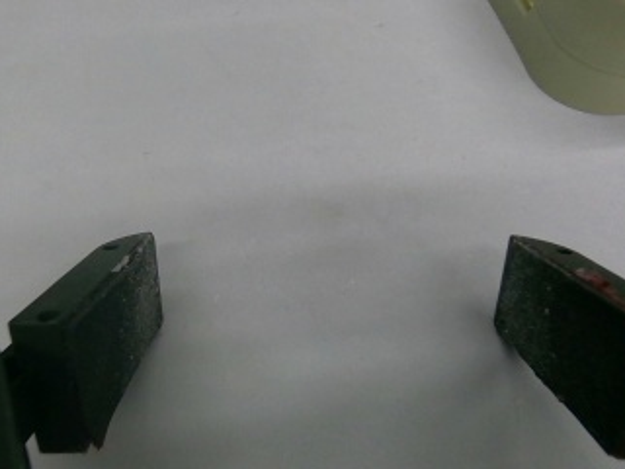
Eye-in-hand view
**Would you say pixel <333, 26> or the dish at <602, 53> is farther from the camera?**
pixel <333, 26>

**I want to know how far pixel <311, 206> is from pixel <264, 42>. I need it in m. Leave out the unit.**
0.069

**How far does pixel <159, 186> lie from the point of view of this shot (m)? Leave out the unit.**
0.118

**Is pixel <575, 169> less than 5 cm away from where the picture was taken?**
No.

